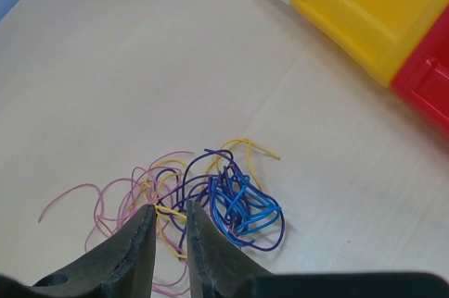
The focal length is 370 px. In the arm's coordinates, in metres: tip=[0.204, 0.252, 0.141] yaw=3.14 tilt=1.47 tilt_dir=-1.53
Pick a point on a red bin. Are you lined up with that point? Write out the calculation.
Red bin: at (436, 80)
Where the gripper would land if it went straight down: (252, 286)
Error right in the picture: about 0.133 m
Error up in the picture: about 0.088 m
Picture right, in the arm's axes = (cos(yaw), sin(yaw)) = (cos(3.14), sin(3.14)) = (-1.000, 0.002)
Picture up, in the arm's axes = (-sin(yaw), cos(yaw)) = (-0.002, -1.000)
Move = error right * picture right + error up * picture up = 0.133 * (-1.000, 0.002) + 0.088 * (-0.002, -1.000) = (-0.133, -0.088) m
Target = tip + move = (0.204, 0.252) + (-0.133, -0.088) = (0.071, 0.164) m
Distance to move = sqrt((-0.133)^2 + (-0.088)^2) = 0.159 m
Lined up (within 0.02 m)? 0.159 >= 0.02, so no
